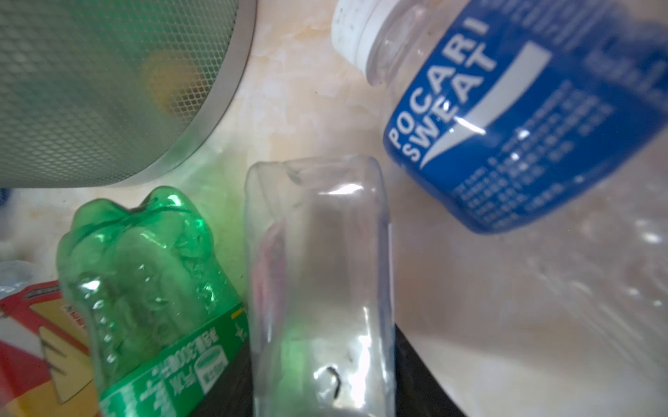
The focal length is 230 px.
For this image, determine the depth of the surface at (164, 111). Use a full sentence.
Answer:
From where the picture was taken, the surface at (164, 111) is about 11.9 centimetres away.
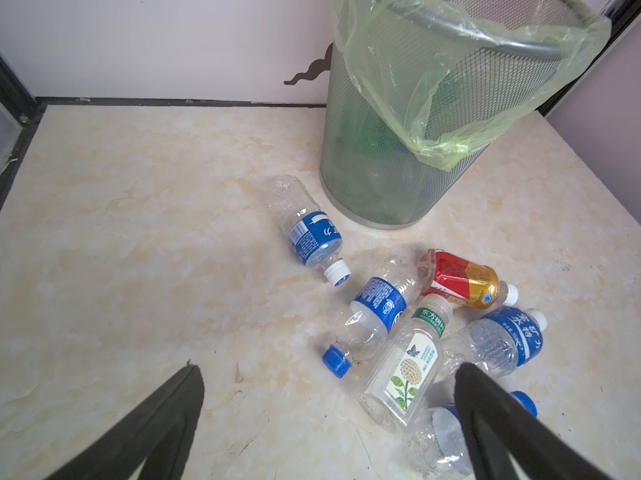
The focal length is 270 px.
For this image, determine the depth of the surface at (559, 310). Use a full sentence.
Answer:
From where the picture was taken, the surface at (559, 310) is about 41.7 centimetres away.
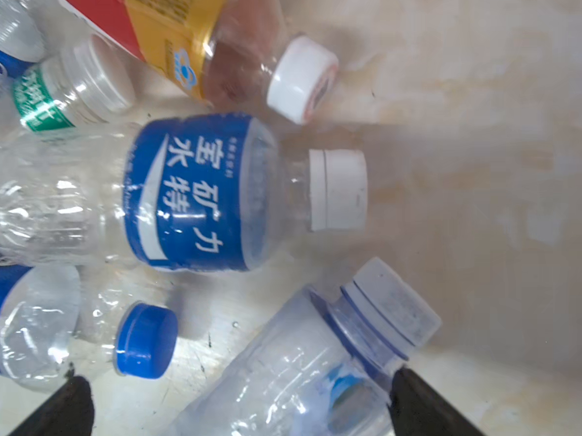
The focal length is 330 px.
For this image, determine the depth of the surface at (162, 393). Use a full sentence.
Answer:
From where the picture was taken, the surface at (162, 393) is about 17.8 centimetres away.
